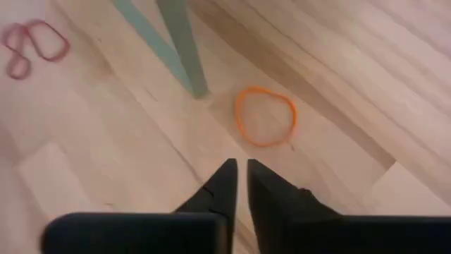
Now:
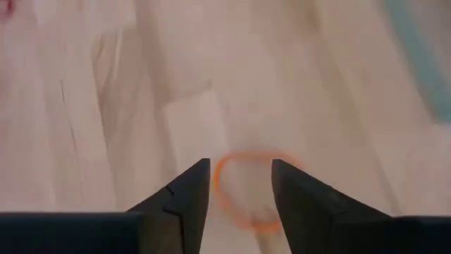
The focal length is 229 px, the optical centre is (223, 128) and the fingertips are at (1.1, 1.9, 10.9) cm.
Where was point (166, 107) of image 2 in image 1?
[20, 165]
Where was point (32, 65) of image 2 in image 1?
out of view
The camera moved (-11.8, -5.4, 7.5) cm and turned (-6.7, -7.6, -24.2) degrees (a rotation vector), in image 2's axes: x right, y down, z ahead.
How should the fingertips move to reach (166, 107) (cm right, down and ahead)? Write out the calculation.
Same point in image 1: (20, 165)
Lens distortion: small
Corrected for the turn = (20, 165) rotated by (6.7, 7.6, 24.2) degrees = (74, 64)
Disparity in x = 74 - 166 = -92 px
Pixels from centre = 74 - 223 = -149 px
Depth = (focal length * move right - pixels from centre * move ahead) / disparity = (229 * (-11.8) - (-149) * 7.5) / (-92) = (-2702.2 - (-1117.5)) / (-92) = -1584.7 / (-92) = 17.2 cm
Right of the camera = (x - centre x) * depth / focal length = (166 - 223) * 17.2 / 229 = -4.3 cm
Down from the camera = (y - centre y) * depth / focal length = (107 - 128) * 17.2 / 229 = -1.6 cm
From the fingertips = (right, down, depth) - fingertips = (-4.3, -1.6, 17.2) - (1.1, 1.9, 10.9) = (-5.4, -3.5, 6.3) cm
Between the fingers? no
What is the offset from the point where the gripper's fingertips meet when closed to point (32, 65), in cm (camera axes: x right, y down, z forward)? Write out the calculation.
Same point in image 1: out of view, so can't triangulate
Depth by eye: about 19.7 cm
Right of the camera: about -16.6 cm
Down from the camera: about -5.4 cm
From the fingertips = (right, down, depth) - fingertips = (-16.6, -5.4, 19.7) - (1.1, 1.9, 10.9) = (-17.7, -7.3, 8.8) cm
Between the fingers? no
